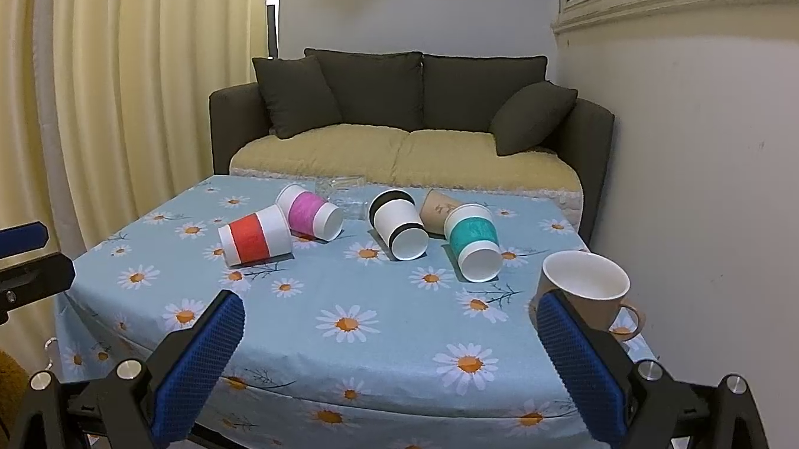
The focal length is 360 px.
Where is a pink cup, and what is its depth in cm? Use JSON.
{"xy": [311, 217], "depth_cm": 52.7}
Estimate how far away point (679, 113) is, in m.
0.610
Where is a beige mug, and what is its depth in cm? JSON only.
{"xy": [593, 283], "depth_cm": 34.0}
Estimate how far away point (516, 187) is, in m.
1.033
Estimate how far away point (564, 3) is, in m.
1.354
